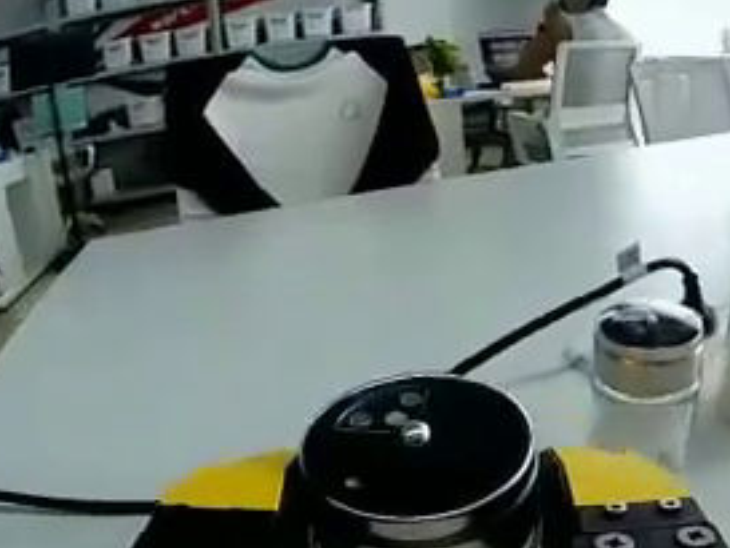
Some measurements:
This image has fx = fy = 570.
1. Say the depth of the seasoning bottle near (418, 538). (in centimetres) Return JSON.
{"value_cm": 8.5}
2. Can you tell how far the spot at pixel (578, 402) is from the camera? (in centimetres) Return JSON.
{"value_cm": 29.4}
3. Could you estimate how far the spot at pixel (322, 151) is from the camera? (in centimetres) Return JSON.
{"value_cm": 92.3}
4. What distance separates the spot at pixel (661, 322) from the camera? (in centimetres) Return JSON.
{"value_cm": 19.1}
5. I want to know how far the spot at pixel (25, 522) is from the seasoning bottle near (418, 538). (in centimetres) Return JSON.
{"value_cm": 26.4}
